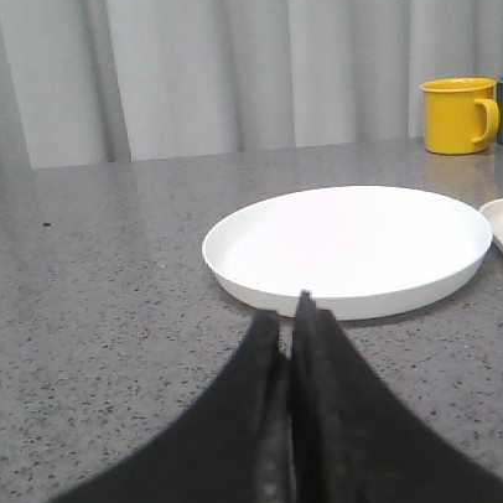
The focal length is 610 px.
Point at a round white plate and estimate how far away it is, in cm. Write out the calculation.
Position in the image: (374, 250)
Endpoints: (202, 252), (485, 252)
Apparent size = 485 - 202 = 283 px
True size: about 17.3 cm
Depth = focal length * true size / apparent size = 610 * 17.3 / 283 = 37.3 cm
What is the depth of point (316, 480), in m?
0.080
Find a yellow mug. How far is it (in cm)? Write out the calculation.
Position in the image: (462, 112)
Endpoints: (425, 118), (498, 112)
Apparent size = sqrt((498 - 425)^2 + (118 - 112)^2) = 73 px
True size: about 7.6 cm
Depth = focal length * true size / apparent size = 610 * 7.6 / 73 = 63.5 cm
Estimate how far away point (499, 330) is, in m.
0.304
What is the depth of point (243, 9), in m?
0.682
